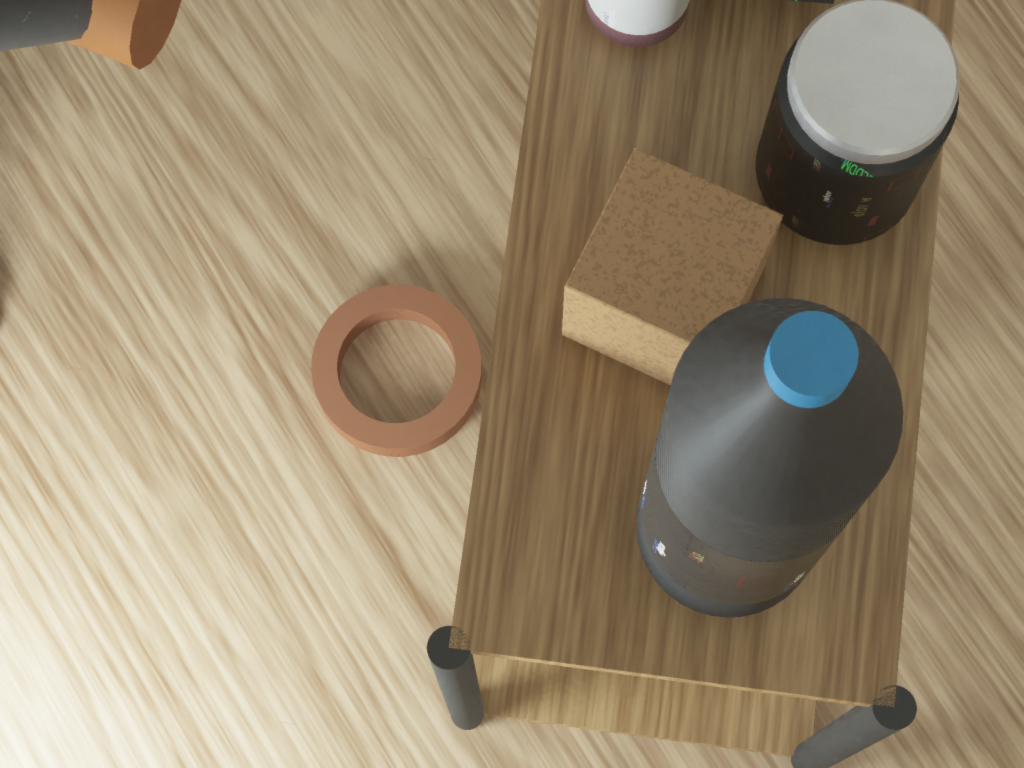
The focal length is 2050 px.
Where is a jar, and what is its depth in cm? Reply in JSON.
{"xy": [857, 120], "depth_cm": 91.3}
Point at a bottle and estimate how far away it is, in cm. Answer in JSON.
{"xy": [764, 453], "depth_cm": 72.8}
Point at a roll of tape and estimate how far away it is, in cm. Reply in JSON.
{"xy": [366, 317], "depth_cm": 131.8}
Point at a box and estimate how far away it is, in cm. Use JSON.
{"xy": [664, 264], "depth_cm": 94.0}
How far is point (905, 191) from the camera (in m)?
0.963
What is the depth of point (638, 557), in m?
0.987
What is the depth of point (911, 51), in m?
0.921
